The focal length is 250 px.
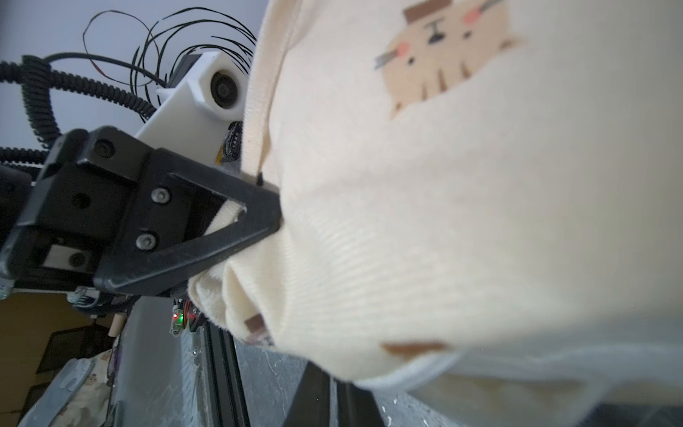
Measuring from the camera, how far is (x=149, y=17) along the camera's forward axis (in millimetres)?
480

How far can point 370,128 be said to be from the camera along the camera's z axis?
0.216 feet

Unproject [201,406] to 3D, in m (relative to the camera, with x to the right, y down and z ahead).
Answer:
(-0.175, 0.224, 0.312)

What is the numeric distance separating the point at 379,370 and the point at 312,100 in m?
0.077

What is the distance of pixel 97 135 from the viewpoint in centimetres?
11.1

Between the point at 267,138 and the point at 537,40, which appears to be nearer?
the point at 537,40

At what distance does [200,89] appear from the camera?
0.470 ft

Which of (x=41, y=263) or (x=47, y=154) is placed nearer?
(x=41, y=263)

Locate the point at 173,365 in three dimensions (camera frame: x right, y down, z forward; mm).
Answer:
(-279, 235, 412)

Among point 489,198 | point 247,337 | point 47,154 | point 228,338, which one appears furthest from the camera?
point 228,338

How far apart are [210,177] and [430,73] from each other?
10.1cm

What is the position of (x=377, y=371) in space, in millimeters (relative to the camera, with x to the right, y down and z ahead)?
(9, 36, 62)

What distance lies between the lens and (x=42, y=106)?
5.32 inches

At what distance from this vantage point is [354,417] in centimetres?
6.0

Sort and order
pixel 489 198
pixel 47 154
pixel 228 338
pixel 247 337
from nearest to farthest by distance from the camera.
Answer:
pixel 489 198, pixel 247 337, pixel 47 154, pixel 228 338

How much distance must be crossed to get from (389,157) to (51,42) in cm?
70.8

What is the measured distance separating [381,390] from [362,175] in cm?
5.3

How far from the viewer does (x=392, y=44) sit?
6.9 centimetres

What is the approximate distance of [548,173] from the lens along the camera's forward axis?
46mm

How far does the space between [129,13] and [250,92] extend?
590mm

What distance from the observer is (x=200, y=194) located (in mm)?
128

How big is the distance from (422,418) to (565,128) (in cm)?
15.5

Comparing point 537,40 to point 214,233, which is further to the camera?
point 214,233
